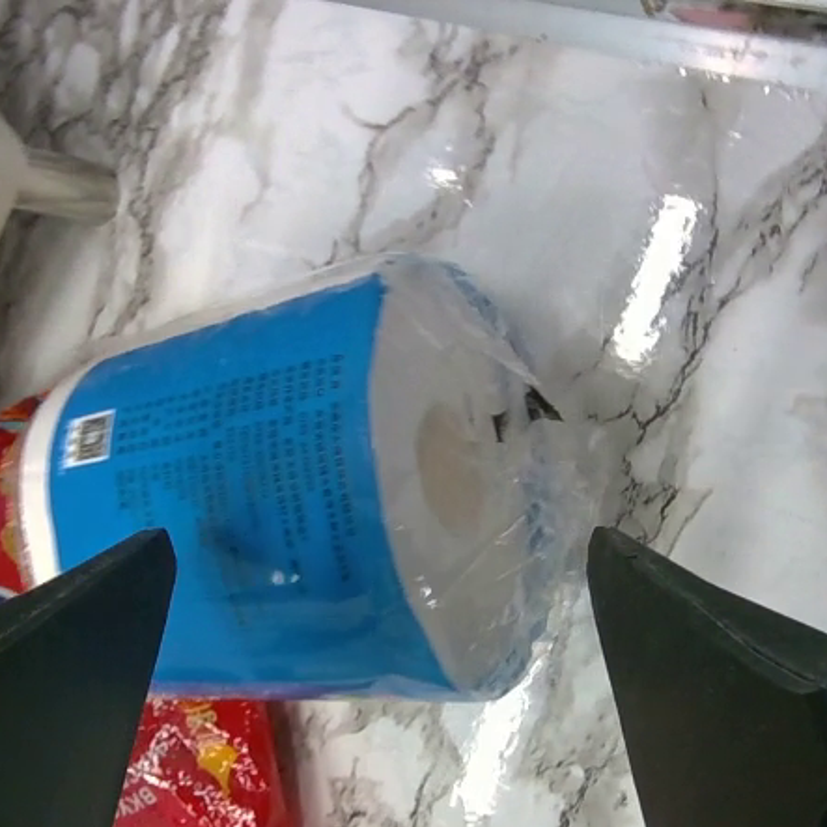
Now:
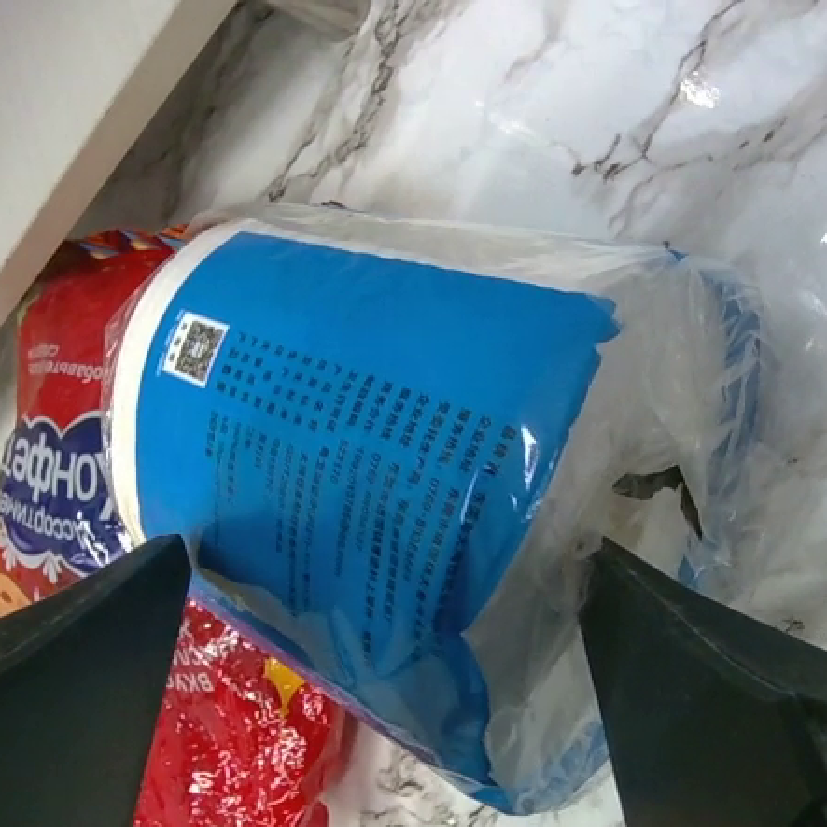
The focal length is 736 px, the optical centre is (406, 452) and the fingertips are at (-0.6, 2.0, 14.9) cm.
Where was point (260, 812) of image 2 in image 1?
out of view
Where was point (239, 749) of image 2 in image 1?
out of view
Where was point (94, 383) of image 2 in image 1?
out of view
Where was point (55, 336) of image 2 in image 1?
out of view
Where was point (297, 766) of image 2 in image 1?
out of view
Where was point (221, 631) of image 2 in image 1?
[152, 737]
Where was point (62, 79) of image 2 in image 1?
out of view
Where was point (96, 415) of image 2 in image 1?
out of view
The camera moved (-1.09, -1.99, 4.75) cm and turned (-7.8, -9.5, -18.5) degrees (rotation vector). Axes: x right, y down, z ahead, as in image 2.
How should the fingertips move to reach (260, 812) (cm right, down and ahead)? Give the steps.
In image 1: out of view, so can't triangulate
Depth by eye: about 24.3 cm
Right of the camera = (x - centre x) * depth / focal length = (260 - 406) * 24.3 / 736 = -4.8 cm
Down from the camera = (y - centre y) * depth / focal length = (812 - 452) * 24.3 / 736 = 11.9 cm
From the fingertips = (right, down, depth) - fingertips = (-4.8, 11.9, 24.3) - (-0.6, 2.0, 14.9) = (-4.2, 9.9, 9.4) cm
Between the fingers? no
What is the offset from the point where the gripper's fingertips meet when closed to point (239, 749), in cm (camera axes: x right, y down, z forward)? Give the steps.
In image 1: out of view, so can't triangulate
Depth by eye: about 24.6 cm
Right of the camera = (x - centre x) * depth / focal length = (239 - 406) * 24.6 / 736 = -5.6 cm
Down from the camera = (y - centre y) * depth / focal length = (749 - 452) * 24.6 / 736 = 9.9 cm
From the fingertips = (right, down, depth) - fingertips = (-5.6, 9.9, 24.6) - (-0.6, 2.0, 14.9) = (-5.0, 7.9, 9.7) cm
Between the fingers? no
